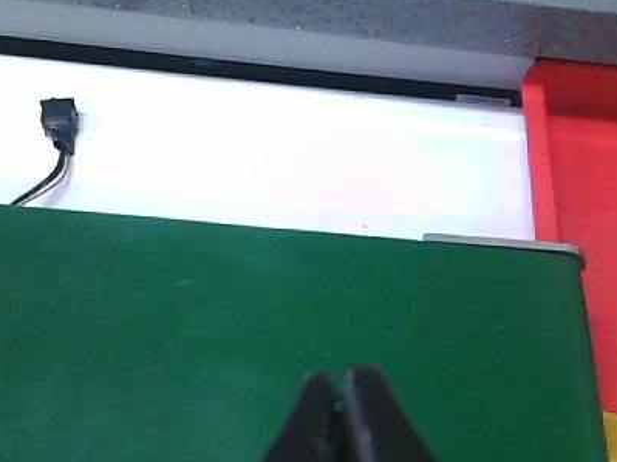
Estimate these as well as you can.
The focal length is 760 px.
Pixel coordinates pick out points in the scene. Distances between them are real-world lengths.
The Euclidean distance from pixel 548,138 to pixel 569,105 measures 6 cm.
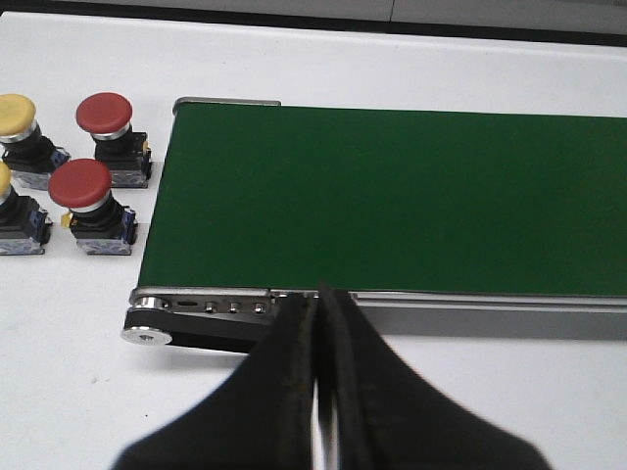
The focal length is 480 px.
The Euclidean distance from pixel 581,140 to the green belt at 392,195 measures 15 cm.
